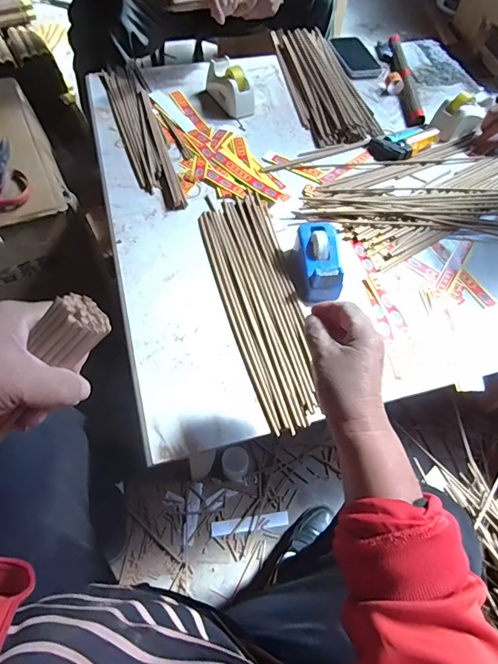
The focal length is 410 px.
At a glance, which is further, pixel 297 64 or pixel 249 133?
pixel 297 64

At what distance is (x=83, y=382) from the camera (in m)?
0.257

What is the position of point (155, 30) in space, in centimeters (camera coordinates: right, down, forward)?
(-25.2, -80.7, 109.7)

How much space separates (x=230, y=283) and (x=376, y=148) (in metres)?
0.385

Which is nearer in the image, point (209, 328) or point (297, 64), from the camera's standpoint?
point (209, 328)

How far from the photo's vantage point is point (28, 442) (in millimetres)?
492

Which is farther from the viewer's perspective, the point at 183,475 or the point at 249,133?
the point at 183,475

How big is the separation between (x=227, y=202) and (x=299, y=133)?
22.9cm

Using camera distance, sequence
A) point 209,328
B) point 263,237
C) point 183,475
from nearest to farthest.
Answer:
point 209,328, point 263,237, point 183,475

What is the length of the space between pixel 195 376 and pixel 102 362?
31.4 cm

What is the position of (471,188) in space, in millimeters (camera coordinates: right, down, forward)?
(378, -244, 695)

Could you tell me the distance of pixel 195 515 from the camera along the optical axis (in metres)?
0.811

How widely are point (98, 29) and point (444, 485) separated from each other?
1122mm

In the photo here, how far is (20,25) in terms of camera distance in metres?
1.178

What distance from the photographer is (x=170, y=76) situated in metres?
0.831

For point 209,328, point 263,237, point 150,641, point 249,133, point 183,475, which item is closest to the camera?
point 150,641

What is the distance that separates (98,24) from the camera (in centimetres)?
88.0

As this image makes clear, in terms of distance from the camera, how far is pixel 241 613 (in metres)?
0.455

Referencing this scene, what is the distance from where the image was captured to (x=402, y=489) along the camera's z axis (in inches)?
11.48

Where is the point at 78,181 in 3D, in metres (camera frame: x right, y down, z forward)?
(-0.519, -0.459, 1.244)

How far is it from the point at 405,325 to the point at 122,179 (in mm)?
491

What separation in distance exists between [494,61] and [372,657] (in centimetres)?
216.1

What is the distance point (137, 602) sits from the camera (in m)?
0.277
